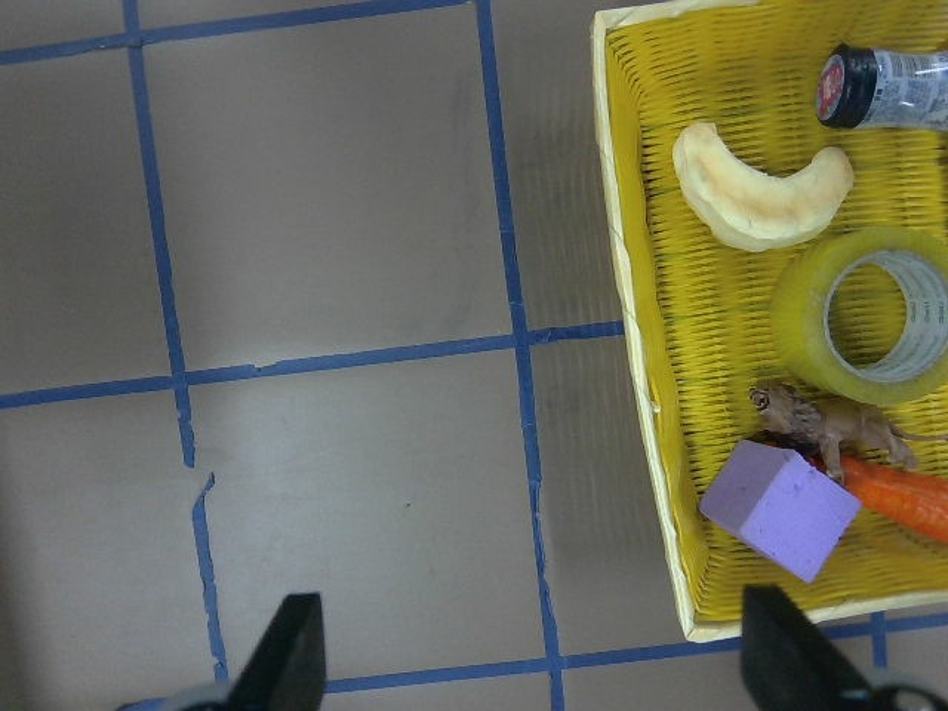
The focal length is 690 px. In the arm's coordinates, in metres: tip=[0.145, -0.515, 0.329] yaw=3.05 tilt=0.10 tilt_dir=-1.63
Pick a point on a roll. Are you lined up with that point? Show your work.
Roll: pixel (910, 371)
Spot straight below the gripper: (500, 435)
Error right in the picture ~ 0.258 m
Error up in the picture ~ 0.042 m
Picture right, in the arm's axes = (cos(yaw), sin(yaw)) = (cos(3.05), sin(3.05)) = (-0.996, 0.091)
Picture up, in the arm's axes = (-sin(yaw), cos(yaw)) = (-0.091, -0.996)
Move = error right * picture right + error up * picture up = 0.258 * (-0.996, 0.091) + 0.042 * (-0.091, -0.996) = (-0.261, -0.018) m
Goal = tip + move = (0.145, -0.515) + (-0.261, -0.018) = (-0.116, -0.533) m
Length of the move = sqrt((-0.261)**2 + (-0.018)**2) = 0.262 m
Lined up (within 0.02 m)? 0.262 >= 0.02, so no
